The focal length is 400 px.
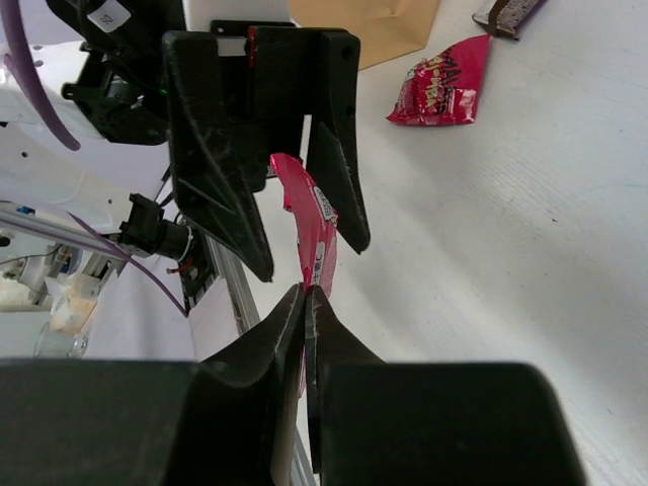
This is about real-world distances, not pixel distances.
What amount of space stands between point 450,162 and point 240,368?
329mm

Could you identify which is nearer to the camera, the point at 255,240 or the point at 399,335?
the point at 255,240

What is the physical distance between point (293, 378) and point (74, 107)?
34.7 cm

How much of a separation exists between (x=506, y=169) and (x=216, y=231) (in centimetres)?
23.3

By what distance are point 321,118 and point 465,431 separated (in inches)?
8.79

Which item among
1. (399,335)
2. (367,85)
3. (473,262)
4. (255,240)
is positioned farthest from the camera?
(367,85)

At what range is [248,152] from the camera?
24.2 cm

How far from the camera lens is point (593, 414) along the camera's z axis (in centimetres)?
22.6

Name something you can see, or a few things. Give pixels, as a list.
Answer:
- dark brown bar (511, 12)

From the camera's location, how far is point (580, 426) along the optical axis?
22.9 cm

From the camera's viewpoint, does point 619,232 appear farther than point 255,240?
Yes

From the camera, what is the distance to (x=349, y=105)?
231 mm

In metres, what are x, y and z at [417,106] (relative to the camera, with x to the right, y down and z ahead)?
(0.093, -0.142, 0.393)

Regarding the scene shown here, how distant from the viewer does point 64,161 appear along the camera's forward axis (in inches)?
19.88

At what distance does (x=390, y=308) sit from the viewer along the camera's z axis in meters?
0.355

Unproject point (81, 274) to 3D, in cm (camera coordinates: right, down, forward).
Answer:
(-67.0, 7.1, 108.5)

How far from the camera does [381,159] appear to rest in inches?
16.79

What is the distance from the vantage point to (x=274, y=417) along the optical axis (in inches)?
2.28
